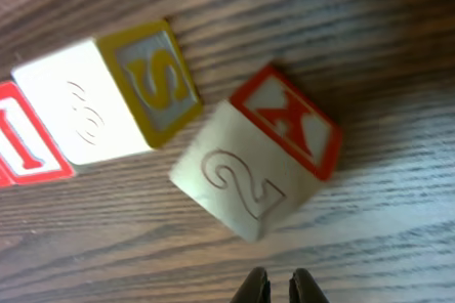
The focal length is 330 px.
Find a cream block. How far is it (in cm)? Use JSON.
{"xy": [245, 176], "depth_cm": 7.8}
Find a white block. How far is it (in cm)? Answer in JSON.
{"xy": [96, 99], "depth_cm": 8.0}
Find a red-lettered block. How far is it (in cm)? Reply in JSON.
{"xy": [4, 145], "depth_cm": 9.9}
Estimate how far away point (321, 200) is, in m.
0.114
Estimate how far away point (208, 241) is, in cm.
14.2
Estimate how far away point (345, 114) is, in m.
0.095
